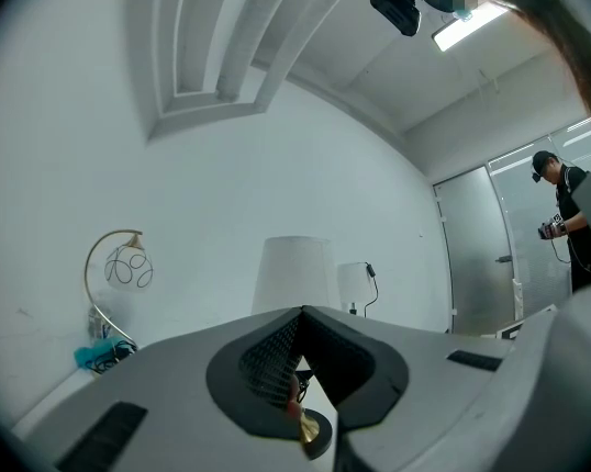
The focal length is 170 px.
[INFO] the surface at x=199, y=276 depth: 578 millimetres.
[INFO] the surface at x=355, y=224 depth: 1046 millimetres.
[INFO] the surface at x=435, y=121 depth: 1945 millimetres.
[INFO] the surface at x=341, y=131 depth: 1218 millimetres.
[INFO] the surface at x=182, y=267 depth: 555 millimetres.
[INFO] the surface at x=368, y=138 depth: 1446 millimetres.
